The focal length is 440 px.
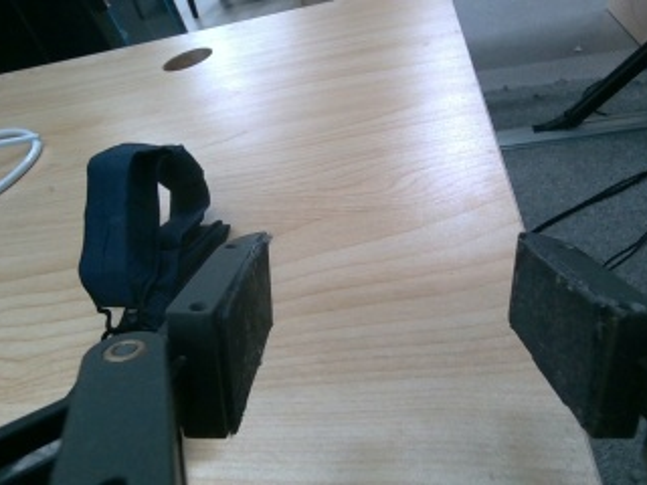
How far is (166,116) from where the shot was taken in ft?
1.117

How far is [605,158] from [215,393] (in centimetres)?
132.1

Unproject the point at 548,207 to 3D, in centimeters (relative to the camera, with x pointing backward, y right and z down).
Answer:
(-106.0, 56.5, -8.9)

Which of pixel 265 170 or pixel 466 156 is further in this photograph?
pixel 265 170

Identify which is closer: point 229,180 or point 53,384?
point 53,384

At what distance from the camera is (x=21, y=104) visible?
1.475 ft

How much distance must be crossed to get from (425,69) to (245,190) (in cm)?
14.9

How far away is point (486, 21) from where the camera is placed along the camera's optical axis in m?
1.845

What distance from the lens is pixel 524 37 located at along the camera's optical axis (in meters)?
1.660

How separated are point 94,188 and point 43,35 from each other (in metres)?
1.431

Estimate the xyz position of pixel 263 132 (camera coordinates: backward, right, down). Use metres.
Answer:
(-0.284, -0.038, -0.070)

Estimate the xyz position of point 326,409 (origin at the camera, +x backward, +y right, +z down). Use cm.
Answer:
(-14.2, 0.1, 5.4)

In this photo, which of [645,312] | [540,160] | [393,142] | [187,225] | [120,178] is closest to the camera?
[645,312]

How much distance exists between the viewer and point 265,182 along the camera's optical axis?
243 millimetres

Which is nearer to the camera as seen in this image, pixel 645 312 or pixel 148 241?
pixel 645 312

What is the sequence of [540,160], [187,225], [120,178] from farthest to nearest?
[540,160]
[187,225]
[120,178]

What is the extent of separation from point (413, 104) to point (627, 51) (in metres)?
1.619

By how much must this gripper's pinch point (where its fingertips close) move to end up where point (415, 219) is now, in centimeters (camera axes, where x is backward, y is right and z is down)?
(-8.1, 2.3, -1.7)

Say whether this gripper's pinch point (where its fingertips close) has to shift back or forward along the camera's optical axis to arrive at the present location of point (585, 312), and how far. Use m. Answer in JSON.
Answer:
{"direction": "back", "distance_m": 0.042}

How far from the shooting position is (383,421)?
13.5 cm

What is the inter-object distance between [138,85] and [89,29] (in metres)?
1.210

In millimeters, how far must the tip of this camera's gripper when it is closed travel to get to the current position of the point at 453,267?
66

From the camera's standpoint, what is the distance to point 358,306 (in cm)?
16.8

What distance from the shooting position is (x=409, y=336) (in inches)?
6.00

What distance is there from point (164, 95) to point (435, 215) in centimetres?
27.7

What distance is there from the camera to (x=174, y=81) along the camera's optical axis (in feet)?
1.276

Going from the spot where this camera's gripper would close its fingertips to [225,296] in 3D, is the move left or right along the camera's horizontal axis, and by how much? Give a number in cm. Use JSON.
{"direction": "left", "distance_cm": 3.4}
